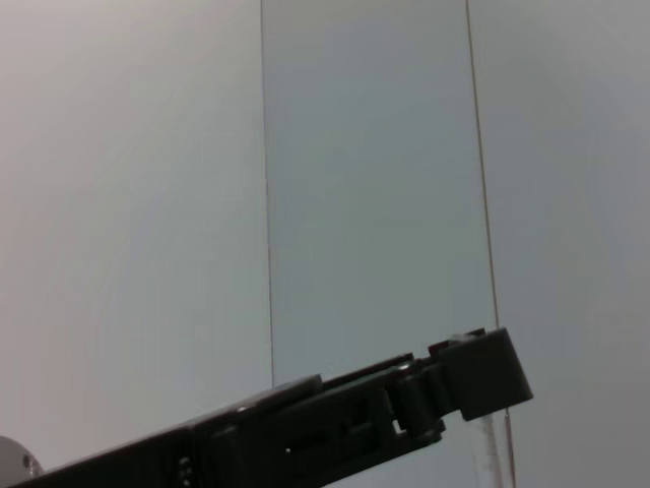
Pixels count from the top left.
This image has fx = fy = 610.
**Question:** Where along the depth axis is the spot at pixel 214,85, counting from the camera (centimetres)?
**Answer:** 85.3 centimetres

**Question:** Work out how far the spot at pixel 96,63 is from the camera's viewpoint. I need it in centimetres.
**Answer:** 76.3 centimetres

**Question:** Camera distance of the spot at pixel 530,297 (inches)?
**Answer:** 19.5 inches

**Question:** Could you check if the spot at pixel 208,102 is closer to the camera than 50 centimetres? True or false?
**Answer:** false

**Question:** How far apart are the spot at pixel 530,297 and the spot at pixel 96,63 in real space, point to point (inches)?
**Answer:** 23.0 inches

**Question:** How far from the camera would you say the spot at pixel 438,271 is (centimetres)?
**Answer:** 58.5 centimetres

